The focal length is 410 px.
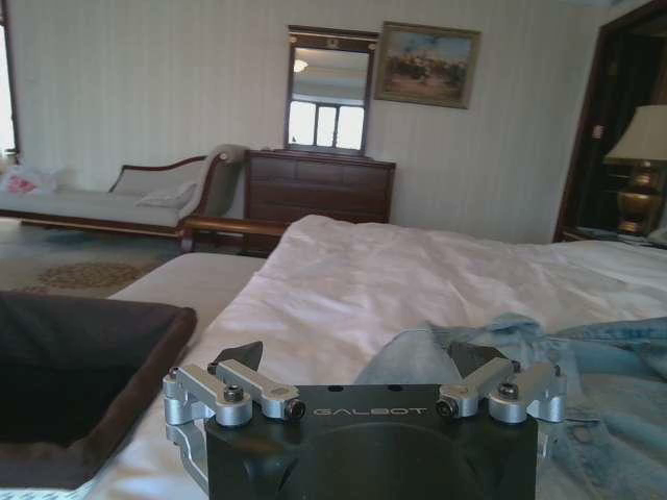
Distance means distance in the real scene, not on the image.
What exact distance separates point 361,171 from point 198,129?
5.044 feet

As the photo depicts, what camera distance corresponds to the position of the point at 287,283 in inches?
32.32

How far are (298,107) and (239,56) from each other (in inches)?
25.83

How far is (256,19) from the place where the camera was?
340.4 centimetres

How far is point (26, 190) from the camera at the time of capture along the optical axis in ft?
10.264

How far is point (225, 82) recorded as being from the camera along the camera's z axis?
352.6 centimetres

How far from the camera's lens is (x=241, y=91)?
3539 mm

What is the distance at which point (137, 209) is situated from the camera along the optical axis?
303.9cm

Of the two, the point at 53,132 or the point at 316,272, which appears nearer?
the point at 316,272

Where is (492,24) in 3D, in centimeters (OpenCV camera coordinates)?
(130.8, -191.4, 338.9)

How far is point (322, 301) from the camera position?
769 millimetres

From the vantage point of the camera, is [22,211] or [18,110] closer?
[22,211]

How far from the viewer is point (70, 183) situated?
373.9 cm

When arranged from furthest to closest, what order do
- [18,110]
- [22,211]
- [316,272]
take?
[18,110], [22,211], [316,272]

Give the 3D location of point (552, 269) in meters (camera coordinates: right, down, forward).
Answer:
(0.704, 0.047, 1.321)

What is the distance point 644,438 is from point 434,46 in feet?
11.771

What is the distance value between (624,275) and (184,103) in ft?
11.425

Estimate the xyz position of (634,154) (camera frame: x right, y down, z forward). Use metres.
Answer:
(1.670, -0.558, 2.274)

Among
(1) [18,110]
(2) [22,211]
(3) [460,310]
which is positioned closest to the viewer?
(3) [460,310]

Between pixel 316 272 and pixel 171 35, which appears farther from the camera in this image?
pixel 171 35

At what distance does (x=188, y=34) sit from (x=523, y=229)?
3.411 metres

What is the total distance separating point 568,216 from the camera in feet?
11.904

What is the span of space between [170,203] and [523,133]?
9.878 feet
